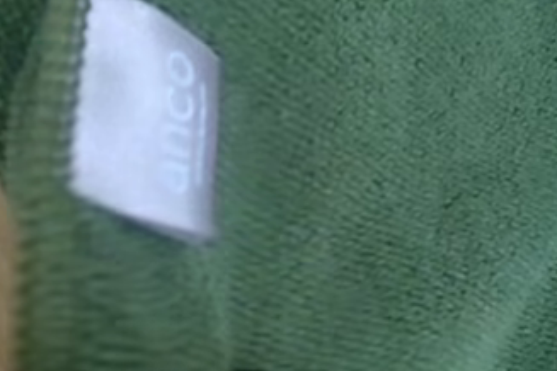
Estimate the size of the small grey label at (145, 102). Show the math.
Physical size ≈ 3.3 cm
Edges: (141, 223), (150, 4)
Size in pixels = √((150 - 141)² + (223 - 4)²) = 219 px
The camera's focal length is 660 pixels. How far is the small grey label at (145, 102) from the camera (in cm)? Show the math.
Distance from the camera = focal length · physical size / size in pixels = 660 · 3.3 / 219 = 9.9 cm
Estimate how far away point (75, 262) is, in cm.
9.1
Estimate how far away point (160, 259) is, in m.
0.100
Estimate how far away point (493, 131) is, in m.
0.163
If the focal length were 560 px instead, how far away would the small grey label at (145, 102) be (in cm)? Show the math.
Distance from the camera = focal length · physical size / size in pixels = 560 · 3.3 / 219 = 8.4 cm
